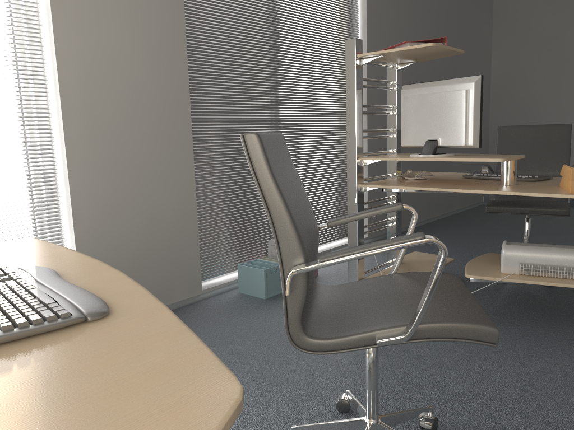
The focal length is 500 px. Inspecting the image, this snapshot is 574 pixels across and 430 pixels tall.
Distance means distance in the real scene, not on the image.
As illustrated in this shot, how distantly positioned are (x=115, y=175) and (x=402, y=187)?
158 centimetres

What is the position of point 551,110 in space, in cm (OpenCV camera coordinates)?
(335, -133, 631)

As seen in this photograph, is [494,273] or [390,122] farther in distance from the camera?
[390,122]

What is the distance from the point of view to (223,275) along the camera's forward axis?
3560 millimetres

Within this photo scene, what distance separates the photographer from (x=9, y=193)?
7.79 feet

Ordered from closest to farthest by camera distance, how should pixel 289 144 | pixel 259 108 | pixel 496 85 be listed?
pixel 259 108
pixel 289 144
pixel 496 85

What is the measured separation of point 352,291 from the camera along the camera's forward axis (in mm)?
1668

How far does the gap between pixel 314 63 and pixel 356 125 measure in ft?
4.35

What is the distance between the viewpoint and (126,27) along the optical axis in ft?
8.83

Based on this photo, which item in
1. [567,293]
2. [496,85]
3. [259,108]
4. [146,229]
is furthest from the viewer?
[496,85]

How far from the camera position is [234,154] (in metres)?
3.44

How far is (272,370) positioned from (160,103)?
1645 millimetres

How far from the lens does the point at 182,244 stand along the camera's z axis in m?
3.09

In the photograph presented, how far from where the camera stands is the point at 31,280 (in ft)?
3.48

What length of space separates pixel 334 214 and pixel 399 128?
1296mm

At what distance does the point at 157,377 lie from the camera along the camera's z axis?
2.12 ft

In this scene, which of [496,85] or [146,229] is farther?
[496,85]

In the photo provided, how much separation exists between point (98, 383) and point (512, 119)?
698 centimetres

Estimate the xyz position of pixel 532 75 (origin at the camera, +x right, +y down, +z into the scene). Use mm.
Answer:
(3159, -1790, 6388)

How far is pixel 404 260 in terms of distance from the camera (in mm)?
3480

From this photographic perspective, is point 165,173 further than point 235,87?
No

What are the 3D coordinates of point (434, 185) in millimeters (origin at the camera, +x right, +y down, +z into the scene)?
(815, -162, 2744)

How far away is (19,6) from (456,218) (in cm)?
486
